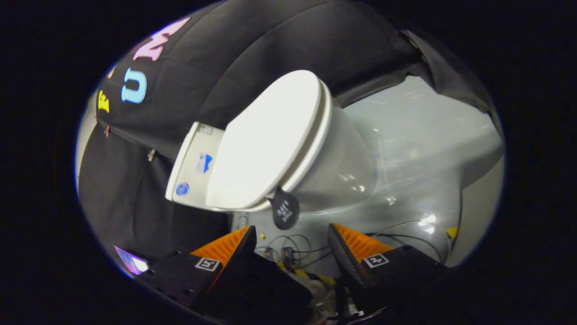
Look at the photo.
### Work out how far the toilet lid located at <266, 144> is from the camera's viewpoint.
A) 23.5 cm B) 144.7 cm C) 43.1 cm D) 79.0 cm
A) 23.5 cm

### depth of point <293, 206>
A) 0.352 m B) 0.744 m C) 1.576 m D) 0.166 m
D) 0.166 m

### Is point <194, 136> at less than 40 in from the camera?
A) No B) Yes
B) Yes

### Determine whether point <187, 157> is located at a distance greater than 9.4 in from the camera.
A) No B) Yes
B) Yes

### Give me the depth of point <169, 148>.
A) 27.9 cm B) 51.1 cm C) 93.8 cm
C) 93.8 cm

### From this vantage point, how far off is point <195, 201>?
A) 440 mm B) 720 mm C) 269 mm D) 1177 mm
A) 440 mm

